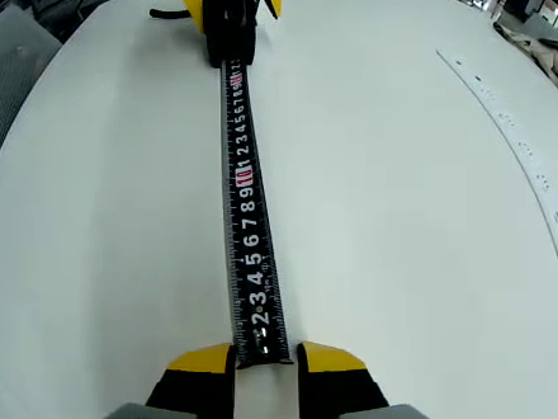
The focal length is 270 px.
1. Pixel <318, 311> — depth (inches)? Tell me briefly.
Pixel <318, 311> appears at a camera distance of 5.3 inches.
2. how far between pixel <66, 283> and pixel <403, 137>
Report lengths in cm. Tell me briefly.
From pixel <66, 283> to pixel <403, 137> it is 26.7 centimeters.
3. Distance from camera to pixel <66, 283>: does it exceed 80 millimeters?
Yep
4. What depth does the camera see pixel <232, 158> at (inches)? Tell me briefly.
From where the picture was taken, pixel <232, 158> is about 6.4 inches away.
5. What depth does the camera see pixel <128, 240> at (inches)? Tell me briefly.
Seen from the camera, pixel <128, 240> lies at a depth of 5.8 inches.
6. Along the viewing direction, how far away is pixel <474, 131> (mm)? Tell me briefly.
Along the camera's viewing axis, pixel <474, 131> is 206 millimeters out.
